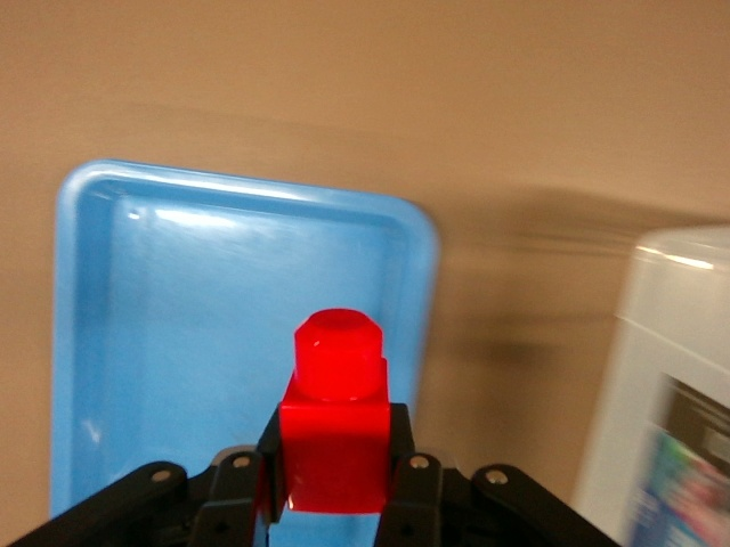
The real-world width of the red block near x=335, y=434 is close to 3cm.
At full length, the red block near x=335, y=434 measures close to 6cm.
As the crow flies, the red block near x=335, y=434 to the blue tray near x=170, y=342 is 27cm.
